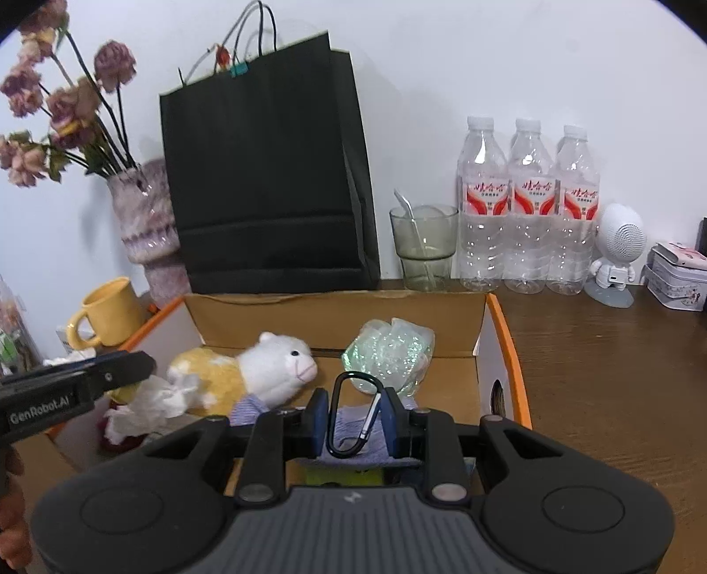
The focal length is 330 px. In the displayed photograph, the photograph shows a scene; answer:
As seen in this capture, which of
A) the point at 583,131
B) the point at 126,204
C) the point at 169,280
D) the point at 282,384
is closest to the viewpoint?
the point at 282,384

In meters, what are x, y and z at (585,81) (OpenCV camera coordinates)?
(0.305, -0.313, 0.266)

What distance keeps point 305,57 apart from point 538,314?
0.391 metres

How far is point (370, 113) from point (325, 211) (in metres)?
0.167

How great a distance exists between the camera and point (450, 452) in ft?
0.234

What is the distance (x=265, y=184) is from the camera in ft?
1.115

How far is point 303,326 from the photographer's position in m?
0.324

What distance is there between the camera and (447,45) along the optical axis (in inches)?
11.70

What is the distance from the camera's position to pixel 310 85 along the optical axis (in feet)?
0.879

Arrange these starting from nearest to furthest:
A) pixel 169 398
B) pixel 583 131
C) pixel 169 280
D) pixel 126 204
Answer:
pixel 169 398 < pixel 583 131 < pixel 126 204 < pixel 169 280

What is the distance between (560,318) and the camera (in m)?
0.341

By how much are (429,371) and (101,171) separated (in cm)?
54.1

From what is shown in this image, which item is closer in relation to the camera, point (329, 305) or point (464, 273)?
point (329, 305)

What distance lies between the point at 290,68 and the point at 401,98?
15.7 cm

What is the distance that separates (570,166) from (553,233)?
9.0cm

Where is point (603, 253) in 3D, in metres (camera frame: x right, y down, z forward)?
(0.337, -0.087, 0.348)

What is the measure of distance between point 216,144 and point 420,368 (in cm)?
33.6

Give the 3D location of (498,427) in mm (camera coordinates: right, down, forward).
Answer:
(39, 31, 81)

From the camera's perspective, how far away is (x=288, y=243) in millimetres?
371

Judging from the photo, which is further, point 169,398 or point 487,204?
point 487,204

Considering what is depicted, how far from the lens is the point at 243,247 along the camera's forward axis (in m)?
0.389

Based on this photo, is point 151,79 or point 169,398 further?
point 151,79

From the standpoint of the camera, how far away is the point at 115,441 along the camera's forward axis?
0.615ft
